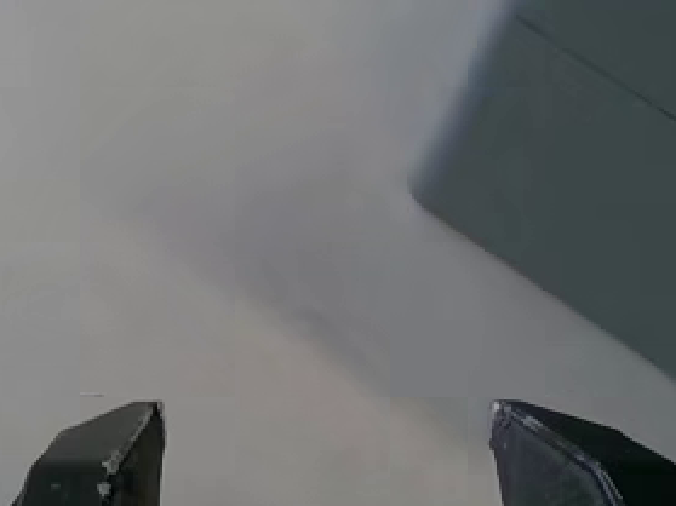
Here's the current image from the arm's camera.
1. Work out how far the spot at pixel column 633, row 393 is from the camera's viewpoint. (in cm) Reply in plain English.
From the lens, the spot at pixel column 633, row 393 is about 15.0 centimeters away.
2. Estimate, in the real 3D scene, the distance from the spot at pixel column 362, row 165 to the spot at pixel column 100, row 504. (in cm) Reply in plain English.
A string stretched from the spot at pixel column 362, row 165 to the spot at pixel column 100, row 504 would measure 9.8 centimeters.
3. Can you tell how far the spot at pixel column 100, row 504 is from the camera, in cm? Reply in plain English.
The distance from the camera to the spot at pixel column 100, row 504 is 6.8 centimeters.
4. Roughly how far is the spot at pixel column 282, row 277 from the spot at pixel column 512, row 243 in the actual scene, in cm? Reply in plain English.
The 3D distance between the spot at pixel column 282, row 277 and the spot at pixel column 512, row 243 comes to 3.5 centimeters.
